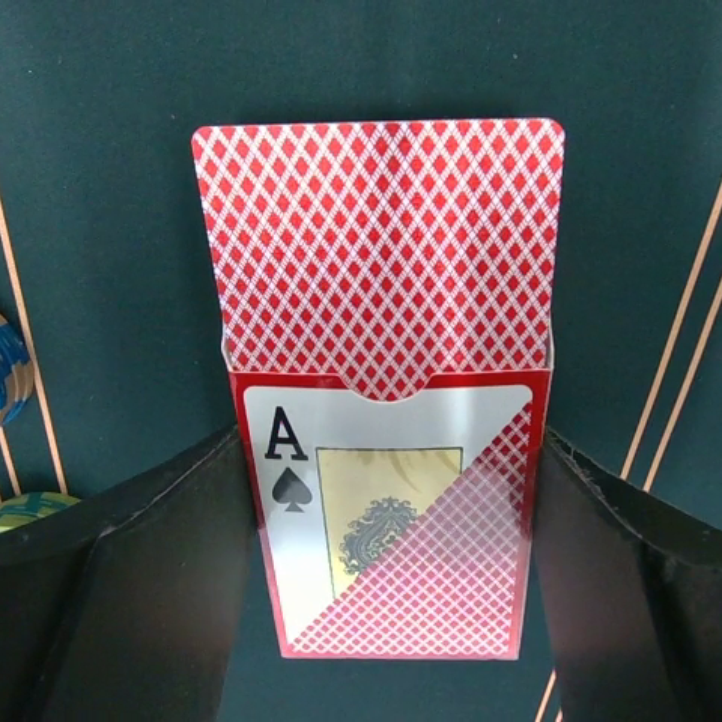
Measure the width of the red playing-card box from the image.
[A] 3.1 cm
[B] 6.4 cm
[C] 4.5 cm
B
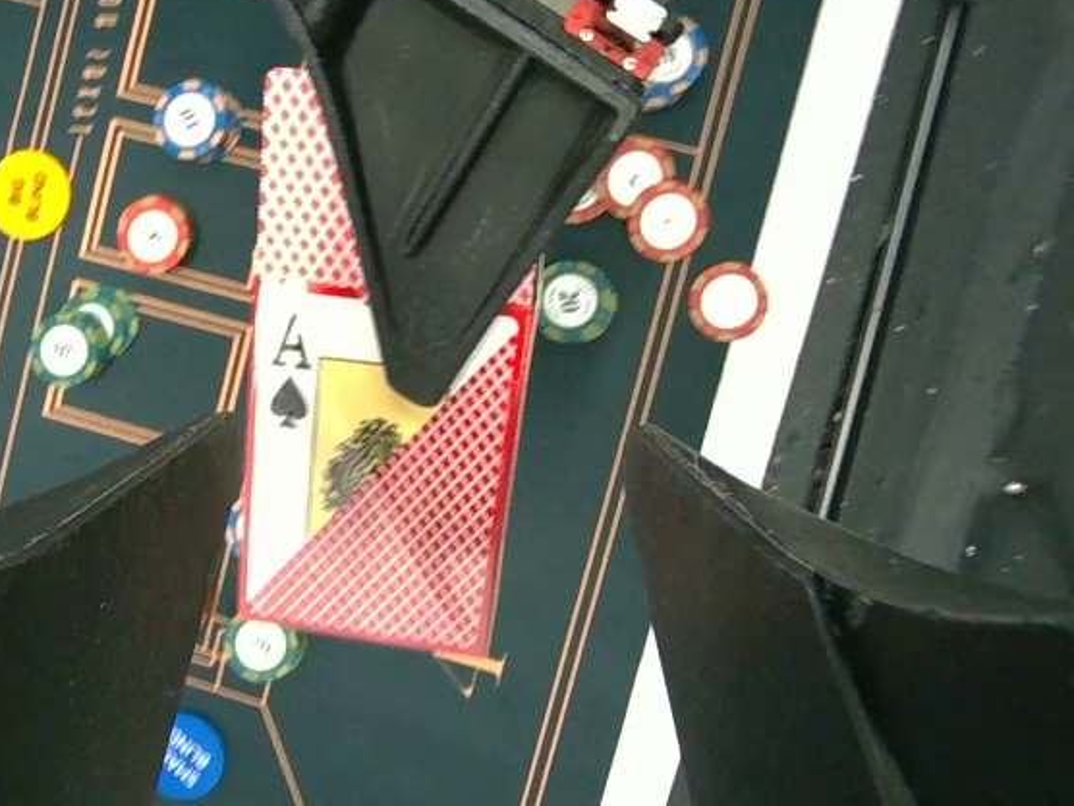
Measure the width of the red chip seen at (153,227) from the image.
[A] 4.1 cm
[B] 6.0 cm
A
